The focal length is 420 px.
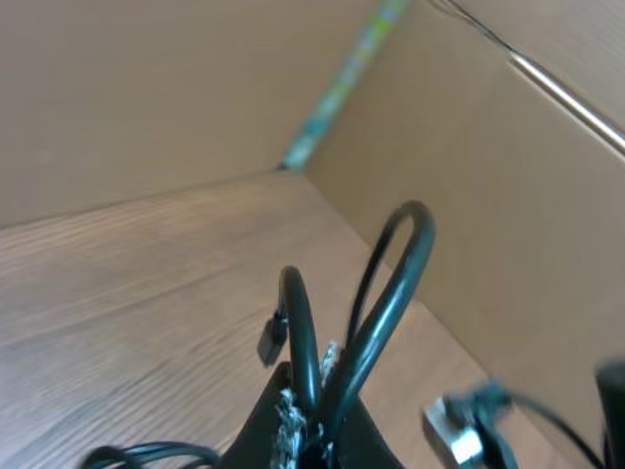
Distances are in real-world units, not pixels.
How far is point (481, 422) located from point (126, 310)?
44.5 centimetres

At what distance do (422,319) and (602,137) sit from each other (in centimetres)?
42.8

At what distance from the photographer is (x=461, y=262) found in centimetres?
77.8

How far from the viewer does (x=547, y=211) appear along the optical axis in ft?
2.185

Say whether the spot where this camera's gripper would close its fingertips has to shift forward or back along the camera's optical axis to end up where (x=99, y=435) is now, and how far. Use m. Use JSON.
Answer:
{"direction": "forward", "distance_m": 0.341}

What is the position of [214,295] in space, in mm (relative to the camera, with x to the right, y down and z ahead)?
(-144, 89, 624)

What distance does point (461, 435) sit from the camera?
253 mm

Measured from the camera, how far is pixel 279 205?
2.757 feet

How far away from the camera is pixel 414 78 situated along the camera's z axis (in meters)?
0.751

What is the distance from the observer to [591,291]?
65.4 centimetres

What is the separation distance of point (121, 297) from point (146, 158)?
204 millimetres

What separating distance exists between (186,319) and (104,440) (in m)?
0.175

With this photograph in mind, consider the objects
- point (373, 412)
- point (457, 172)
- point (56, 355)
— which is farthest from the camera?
point (457, 172)

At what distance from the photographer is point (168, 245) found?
2.113ft

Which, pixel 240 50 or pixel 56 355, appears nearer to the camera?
pixel 56 355

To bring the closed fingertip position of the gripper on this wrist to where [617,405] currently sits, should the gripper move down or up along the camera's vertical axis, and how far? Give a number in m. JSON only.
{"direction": "down", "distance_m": 0.051}

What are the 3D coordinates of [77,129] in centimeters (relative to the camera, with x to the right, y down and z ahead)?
(-27.8, -12.4, 50.2)

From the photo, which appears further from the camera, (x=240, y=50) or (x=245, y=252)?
(x=245, y=252)

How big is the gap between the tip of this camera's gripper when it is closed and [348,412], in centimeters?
2.6

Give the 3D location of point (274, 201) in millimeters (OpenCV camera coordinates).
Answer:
(-76, -66, 843)

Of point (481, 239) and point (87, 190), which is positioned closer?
point (87, 190)

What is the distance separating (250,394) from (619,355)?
22.51 inches

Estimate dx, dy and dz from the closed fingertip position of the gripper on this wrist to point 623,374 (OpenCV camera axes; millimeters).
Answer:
(162, 40, 122)

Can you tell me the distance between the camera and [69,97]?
0.464 meters

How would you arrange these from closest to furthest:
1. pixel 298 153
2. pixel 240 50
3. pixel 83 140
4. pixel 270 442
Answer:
pixel 270 442, pixel 83 140, pixel 240 50, pixel 298 153

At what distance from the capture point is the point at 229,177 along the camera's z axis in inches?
32.13

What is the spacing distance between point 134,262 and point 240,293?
157 millimetres
